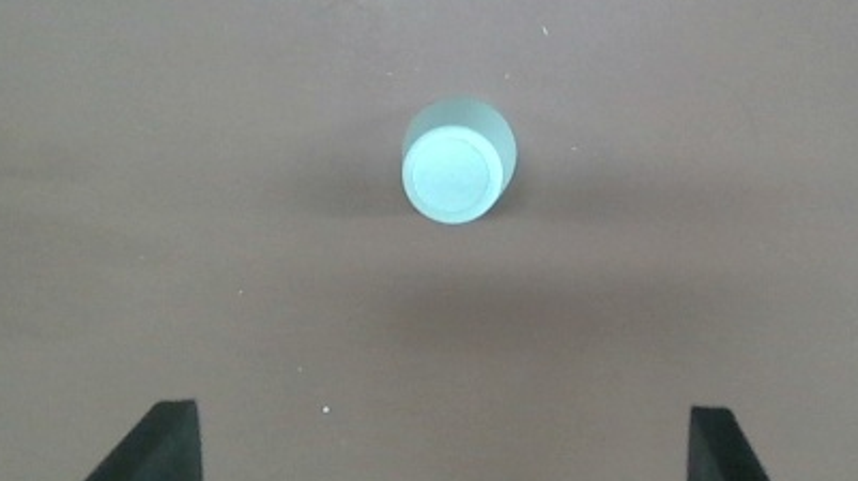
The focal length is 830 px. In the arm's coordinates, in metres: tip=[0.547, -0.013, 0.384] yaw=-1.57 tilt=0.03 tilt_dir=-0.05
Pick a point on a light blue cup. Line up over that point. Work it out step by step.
Light blue cup: pixel (456, 144)
Going straight down, the gripper lands at: (483, 185)
Error right in the image ~ -0.014 m
Error up in the image ~ 0.023 m
Image right, in the arm's axes = (cos(yaw), sin(yaw)) = (cos(-1.57), sin(-1.57)) = (0.001, -1.000)
Image up, in the arm's axes = (-sin(yaw), cos(yaw)) = (1.000, 0.001)
Move = error right * image right + error up * image up = -0.014 * (0.001, -1.000) + 0.023 * (1.000, 0.001) = (0.023, 0.014) m
New position = tip + move = (0.547, -0.013) + (0.023, 0.014) = (0.570, 0.001) m
Distance to move = sqrt(0.023**2 + 0.014**2) = 0.027 m
Lined up before moving (within 0.02 m)? 0.027 >= 0.02, so no
